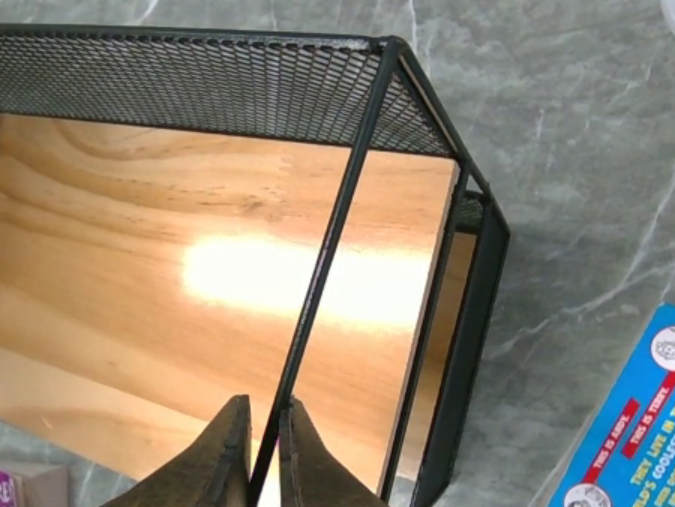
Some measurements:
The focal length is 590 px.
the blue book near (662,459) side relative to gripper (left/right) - right
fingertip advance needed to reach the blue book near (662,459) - 0.062 meters
